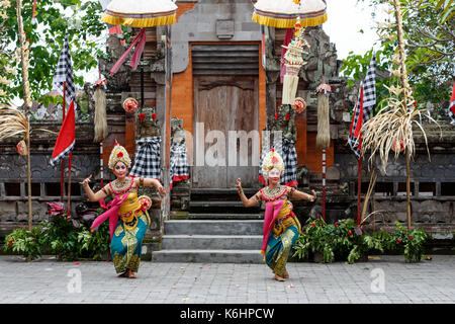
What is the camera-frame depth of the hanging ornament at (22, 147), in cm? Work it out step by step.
Edges: (21, 140), (24, 156)
Physical span across the view ≈ 29.9 cm
Span in the image = √((24 - 21)² + (156 - 140)²) = 16 px
Focal length ≈ 600 px
Depth = focal length × physical span / span in the image = 600 × 29.9 / 16 = 1121.2 cm
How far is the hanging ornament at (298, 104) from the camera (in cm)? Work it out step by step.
Edges: (299, 96), (299, 113)
Physical span across the view ≈ 32.6 cm
Span in the image = 113 - 96 = 17 px
Depth = focal length × physical span / span in the image = 600 × 32.6 / 17 = 1150.6 cm
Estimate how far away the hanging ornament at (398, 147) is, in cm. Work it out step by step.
Edges: (398, 139), (398, 153)
Physical span across the view ≈ 23.9 cm
Span in the image = 153 - 139 = 14 px
Depth = focal length × physical span / span in the image = 600 × 23.9 / 14 = 1024.3 cm
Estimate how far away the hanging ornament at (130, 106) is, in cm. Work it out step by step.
Edges: (130, 97), (130, 113)
Physical span across the view ≈ 30.9 cm
Span in the image = 113 - 97 = 16 px
Depth = focal length × physical span / span in the image = 600 × 30.9 / 16 = 1158.8 cm
